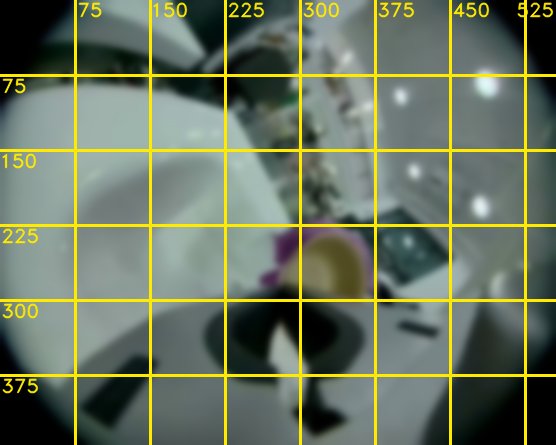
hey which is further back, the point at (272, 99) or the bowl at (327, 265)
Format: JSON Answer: {"value": "point at (272, 99)"}
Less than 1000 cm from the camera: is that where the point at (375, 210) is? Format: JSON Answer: {"value": true}
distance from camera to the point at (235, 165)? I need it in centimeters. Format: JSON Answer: {"value_cm": 21.8}
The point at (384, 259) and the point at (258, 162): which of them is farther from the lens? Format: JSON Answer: {"value": "point at (384, 259)"}
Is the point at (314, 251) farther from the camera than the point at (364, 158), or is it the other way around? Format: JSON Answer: {"value": "point at (364, 158)"}
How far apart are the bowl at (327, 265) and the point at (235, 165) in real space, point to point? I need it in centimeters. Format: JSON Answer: {"value_cm": 21.4}
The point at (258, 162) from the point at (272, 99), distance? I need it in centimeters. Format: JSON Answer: {"value_cm": 91.2}
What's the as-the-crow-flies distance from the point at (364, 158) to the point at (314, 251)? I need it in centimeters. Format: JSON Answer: {"value_cm": 659.3}
